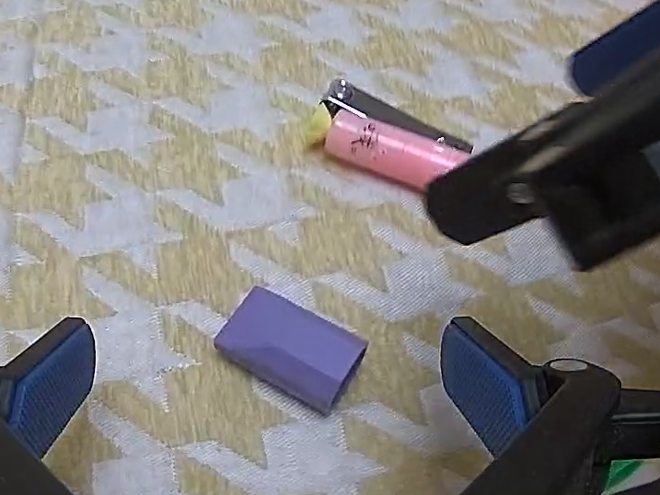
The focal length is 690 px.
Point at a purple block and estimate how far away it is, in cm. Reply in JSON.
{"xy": [288, 346], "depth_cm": 17.4}
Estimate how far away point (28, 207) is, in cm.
21.4
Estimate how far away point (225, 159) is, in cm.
23.3
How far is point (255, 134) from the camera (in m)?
0.242
